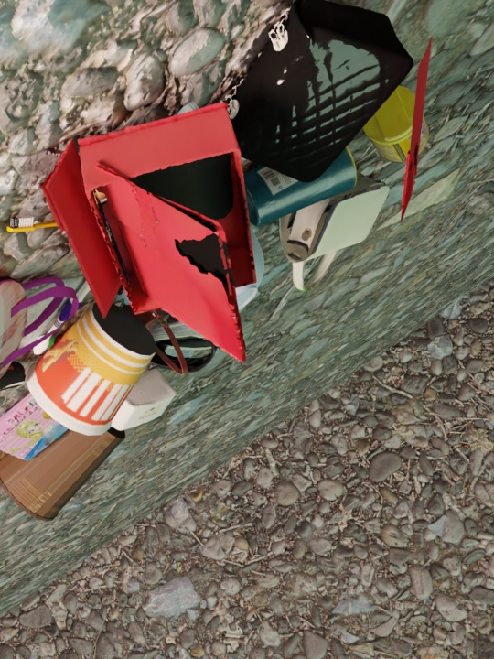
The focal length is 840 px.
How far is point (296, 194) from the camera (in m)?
0.91
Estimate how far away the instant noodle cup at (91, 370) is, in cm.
102.0
